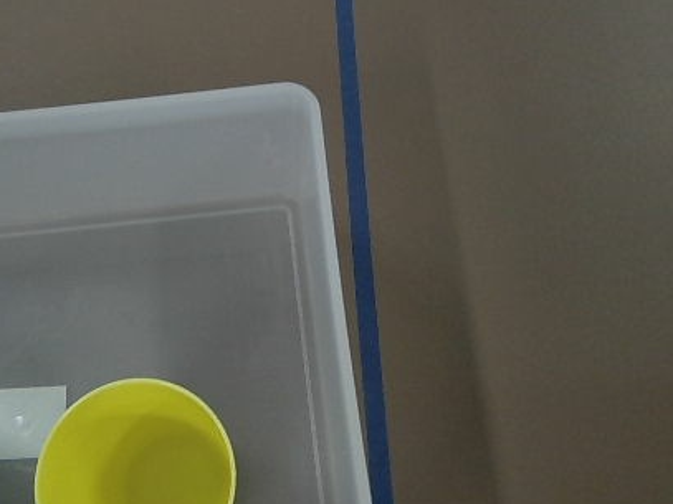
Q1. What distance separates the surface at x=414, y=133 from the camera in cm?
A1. 43.1

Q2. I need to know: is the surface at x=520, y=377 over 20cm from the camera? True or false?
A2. true

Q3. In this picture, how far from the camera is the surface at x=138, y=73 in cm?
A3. 43.9

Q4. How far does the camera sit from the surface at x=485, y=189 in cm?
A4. 42.1

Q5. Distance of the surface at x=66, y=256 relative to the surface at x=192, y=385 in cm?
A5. 9.8

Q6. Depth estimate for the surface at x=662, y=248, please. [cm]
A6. 41.3

